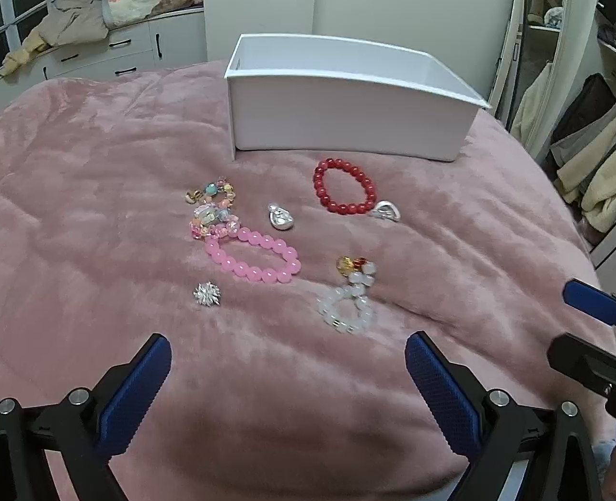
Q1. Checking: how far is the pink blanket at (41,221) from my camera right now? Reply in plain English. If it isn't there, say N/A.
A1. The camera is 22.7 cm from the pink blanket at (41,221).

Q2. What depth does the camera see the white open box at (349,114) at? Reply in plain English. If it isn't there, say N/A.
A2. I'd estimate 27.9 cm.

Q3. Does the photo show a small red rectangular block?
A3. no

